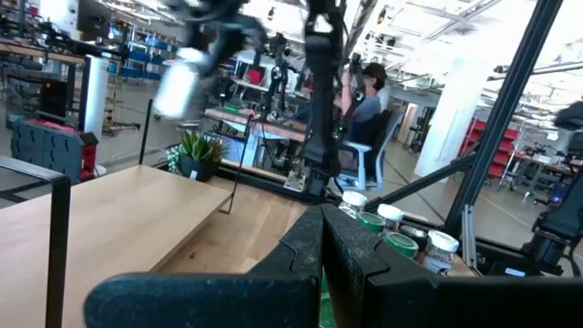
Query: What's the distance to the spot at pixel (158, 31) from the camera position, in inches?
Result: 154.5 inches
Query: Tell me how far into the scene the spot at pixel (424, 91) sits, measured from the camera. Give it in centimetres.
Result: 428.3 centimetres
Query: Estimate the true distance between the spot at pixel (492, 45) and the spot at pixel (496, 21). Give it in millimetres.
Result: 283 millimetres
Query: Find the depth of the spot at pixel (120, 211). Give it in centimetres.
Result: 40.1 centimetres
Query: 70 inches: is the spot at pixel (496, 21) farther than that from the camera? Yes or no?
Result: yes
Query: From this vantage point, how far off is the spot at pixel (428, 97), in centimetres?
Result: 428.0 centimetres
